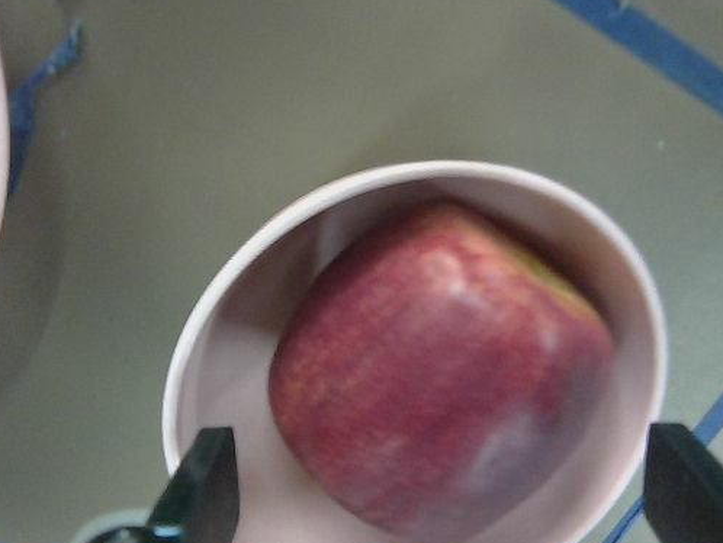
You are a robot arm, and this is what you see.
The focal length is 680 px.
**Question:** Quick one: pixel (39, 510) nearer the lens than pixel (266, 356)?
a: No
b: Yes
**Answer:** a

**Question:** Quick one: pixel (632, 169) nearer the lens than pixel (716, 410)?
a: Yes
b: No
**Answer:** a

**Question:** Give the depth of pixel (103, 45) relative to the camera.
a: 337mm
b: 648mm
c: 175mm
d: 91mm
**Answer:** c

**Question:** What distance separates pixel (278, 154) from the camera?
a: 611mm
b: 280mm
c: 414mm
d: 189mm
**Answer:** d

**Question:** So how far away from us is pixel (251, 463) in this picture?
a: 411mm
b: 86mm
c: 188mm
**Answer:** c

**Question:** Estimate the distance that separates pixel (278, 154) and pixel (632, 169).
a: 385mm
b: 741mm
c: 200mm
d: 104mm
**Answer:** d

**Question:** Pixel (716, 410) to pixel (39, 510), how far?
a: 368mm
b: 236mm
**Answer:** b

